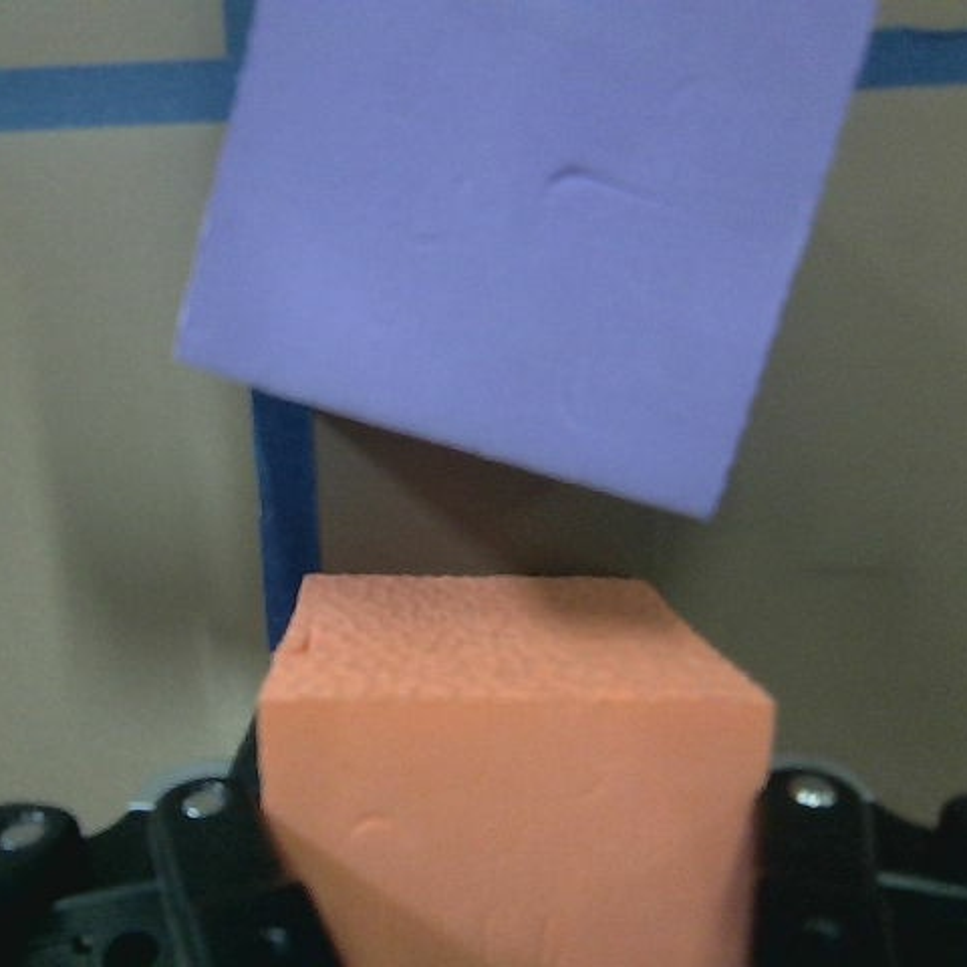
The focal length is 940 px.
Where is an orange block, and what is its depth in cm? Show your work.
Pixel: (512, 766)
Opposite edges: (262, 771), (766, 771)
Apparent size = 766 - 262 = 504 px
True size ≈ 5.7 cm
Depth = focal length × true size / apparent size = 940 × 5.7 / 504 = 10.6 cm
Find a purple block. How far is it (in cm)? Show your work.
Pixel: (508, 226)
Opposite edges: (237, 104), (797, 262)
Apparent size = √((797 - 237)² + (262 - 104)²) = 582 px
True size ≈ 5.9 cm
Depth = focal length × true size / apparent size = 940 × 5.9 / 582 = 9.5 cm
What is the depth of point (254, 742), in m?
0.118
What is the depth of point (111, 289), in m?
0.160
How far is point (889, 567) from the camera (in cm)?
16.7
